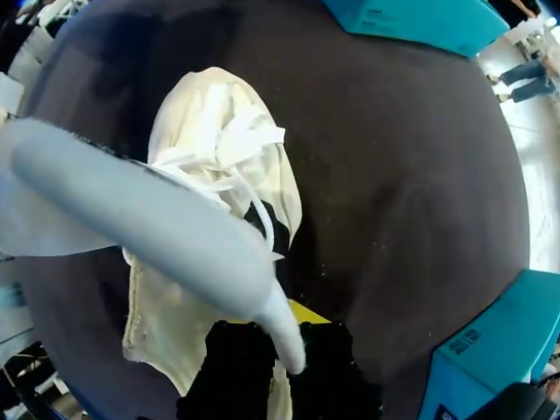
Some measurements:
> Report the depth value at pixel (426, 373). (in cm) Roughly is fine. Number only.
18
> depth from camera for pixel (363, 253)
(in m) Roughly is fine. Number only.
0.18
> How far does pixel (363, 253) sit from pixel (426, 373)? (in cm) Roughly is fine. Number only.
22
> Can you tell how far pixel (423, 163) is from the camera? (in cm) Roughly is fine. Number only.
19
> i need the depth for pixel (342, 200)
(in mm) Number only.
183
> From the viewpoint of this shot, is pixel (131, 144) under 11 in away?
yes
